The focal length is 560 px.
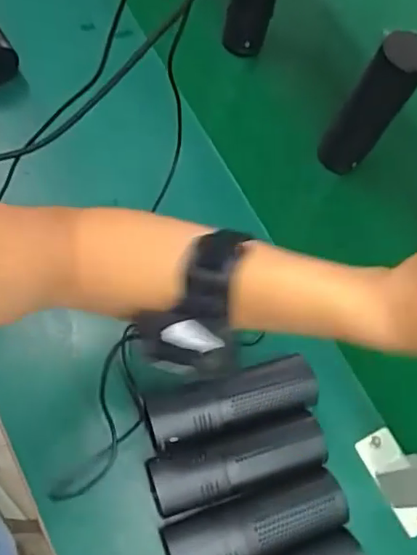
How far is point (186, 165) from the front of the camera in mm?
696

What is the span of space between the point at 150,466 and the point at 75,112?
12.39 inches

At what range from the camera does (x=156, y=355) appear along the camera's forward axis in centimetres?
34.7

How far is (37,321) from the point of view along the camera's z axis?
0.59m

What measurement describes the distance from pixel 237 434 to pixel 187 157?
34.3cm

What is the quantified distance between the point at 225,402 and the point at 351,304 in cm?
24.4

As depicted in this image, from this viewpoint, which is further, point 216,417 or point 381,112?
point 381,112

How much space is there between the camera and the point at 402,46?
55.9 cm

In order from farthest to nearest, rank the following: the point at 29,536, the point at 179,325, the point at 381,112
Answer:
1. the point at 29,536
2. the point at 381,112
3. the point at 179,325

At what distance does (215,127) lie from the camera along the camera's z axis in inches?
32.74

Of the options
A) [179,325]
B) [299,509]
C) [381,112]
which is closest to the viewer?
[179,325]

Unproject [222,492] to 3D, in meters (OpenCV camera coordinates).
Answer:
(0.012, 0.193, 0.492)

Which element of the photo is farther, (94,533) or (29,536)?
(29,536)

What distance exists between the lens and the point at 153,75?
72.6cm

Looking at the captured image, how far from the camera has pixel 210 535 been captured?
1.540 feet

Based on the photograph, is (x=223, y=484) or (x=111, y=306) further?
(x=223, y=484)

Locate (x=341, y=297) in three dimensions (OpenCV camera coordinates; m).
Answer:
(0.070, 0.012, 0.307)

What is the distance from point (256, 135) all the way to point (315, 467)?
19.98 inches

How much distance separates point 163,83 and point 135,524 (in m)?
0.53

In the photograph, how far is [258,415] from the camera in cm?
52.4

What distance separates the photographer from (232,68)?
2.606 feet

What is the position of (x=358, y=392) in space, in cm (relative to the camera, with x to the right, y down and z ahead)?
(15.2, 11.9, 58.1)

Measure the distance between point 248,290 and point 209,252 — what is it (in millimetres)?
39
